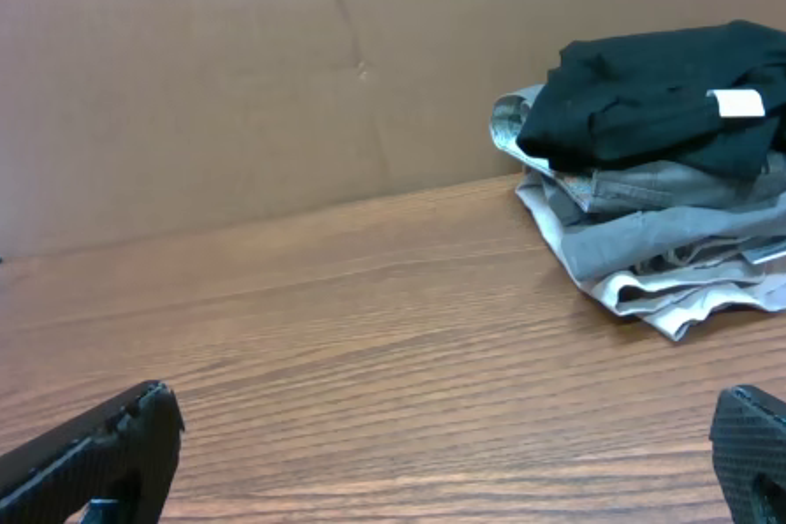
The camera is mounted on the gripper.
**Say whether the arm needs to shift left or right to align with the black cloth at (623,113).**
Right, I think.

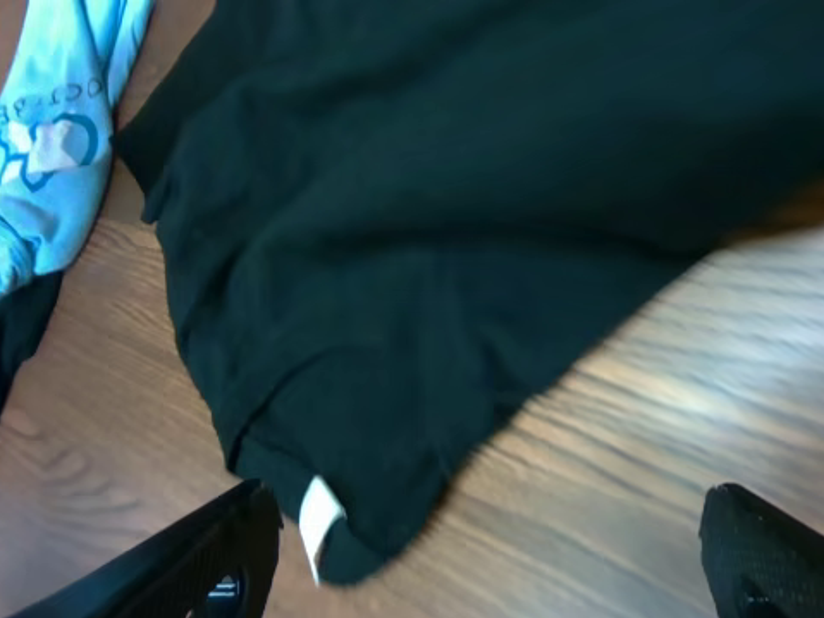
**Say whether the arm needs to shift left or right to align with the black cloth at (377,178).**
Left, I think.

